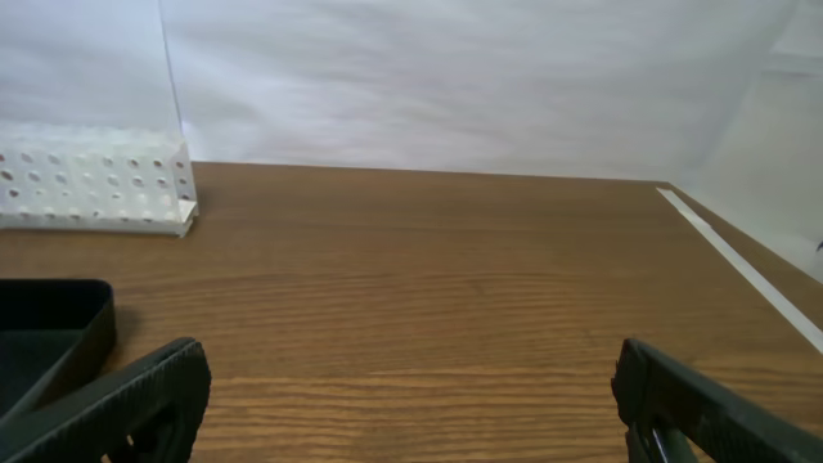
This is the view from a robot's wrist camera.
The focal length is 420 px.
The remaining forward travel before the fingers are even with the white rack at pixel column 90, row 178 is 27 centimeters.
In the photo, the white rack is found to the left of the gripper.
